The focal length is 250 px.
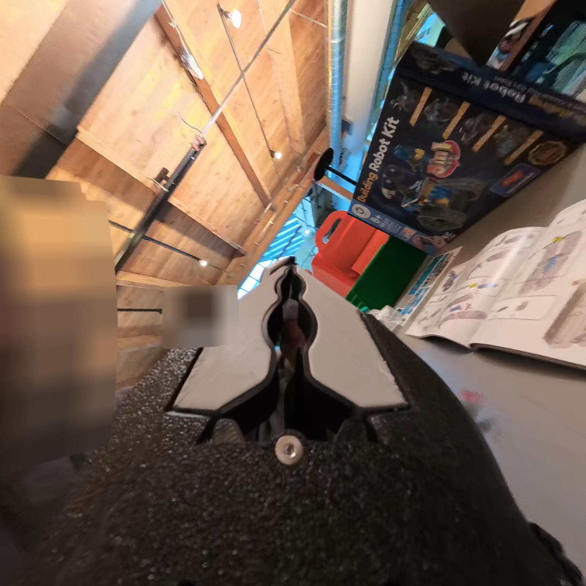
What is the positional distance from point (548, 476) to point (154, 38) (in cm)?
346.7

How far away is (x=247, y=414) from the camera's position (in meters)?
0.069

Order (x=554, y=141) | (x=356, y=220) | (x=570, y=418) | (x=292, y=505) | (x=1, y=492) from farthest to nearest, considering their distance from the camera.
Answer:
1. (x=356, y=220)
2. (x=554, y=141)
3. (x=1, y=492)
4. (x=570, y=418)
5. (x=292, y=505)

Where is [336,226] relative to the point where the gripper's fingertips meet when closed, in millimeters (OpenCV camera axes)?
(171, -247, 809)

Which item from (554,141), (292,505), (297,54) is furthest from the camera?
(297,54)

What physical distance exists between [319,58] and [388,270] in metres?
5.093

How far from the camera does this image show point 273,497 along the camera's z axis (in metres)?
0.045

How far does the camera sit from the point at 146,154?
2767 millimetres

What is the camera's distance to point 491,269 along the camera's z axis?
0.775 feet

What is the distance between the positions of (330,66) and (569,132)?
4.460 metres

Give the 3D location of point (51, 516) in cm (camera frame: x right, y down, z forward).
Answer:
(-24.8, 23.0, 25.3)

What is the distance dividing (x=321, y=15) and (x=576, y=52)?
3.060m

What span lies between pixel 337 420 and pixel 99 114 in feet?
10.558

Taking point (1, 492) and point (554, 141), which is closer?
point (1, 492)

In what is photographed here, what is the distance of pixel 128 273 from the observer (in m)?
3.565

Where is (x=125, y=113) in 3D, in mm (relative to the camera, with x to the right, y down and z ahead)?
(-1618, -1740, 2381)

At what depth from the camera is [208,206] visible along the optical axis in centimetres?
418.3

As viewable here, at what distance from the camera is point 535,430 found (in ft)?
0.410

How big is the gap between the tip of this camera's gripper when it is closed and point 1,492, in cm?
37.5

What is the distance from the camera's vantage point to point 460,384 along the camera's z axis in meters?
0.198

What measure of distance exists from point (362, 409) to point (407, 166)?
0.446 m

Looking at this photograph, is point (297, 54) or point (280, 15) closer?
point (280, 15)

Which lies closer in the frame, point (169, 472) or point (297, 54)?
point (169, 472)

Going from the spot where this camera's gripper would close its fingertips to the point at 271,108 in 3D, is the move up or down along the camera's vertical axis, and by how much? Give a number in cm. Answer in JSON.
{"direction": "up", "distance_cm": 301.5}

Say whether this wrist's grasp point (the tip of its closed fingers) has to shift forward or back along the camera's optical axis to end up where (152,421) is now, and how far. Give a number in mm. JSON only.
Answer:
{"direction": "back", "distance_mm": 92}

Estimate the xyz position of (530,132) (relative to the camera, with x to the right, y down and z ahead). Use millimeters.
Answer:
(272, -184, 281)

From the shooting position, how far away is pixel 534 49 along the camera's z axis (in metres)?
1.416
